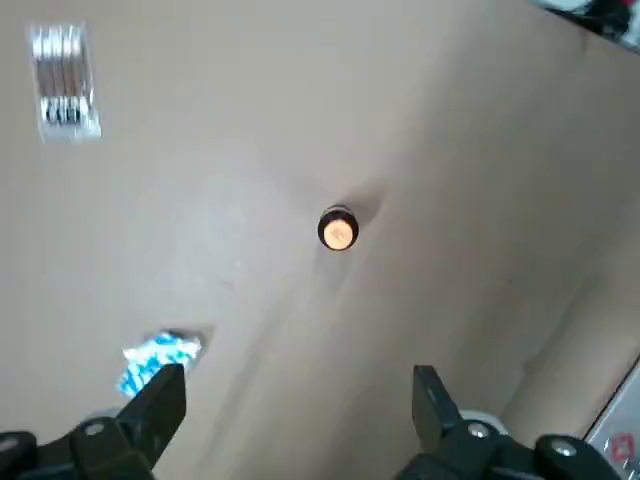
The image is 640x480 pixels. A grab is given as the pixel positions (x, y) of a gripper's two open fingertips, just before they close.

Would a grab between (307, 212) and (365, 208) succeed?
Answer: No

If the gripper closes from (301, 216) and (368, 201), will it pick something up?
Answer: No

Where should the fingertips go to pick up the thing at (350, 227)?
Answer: [[309, 230], [367, 223]]

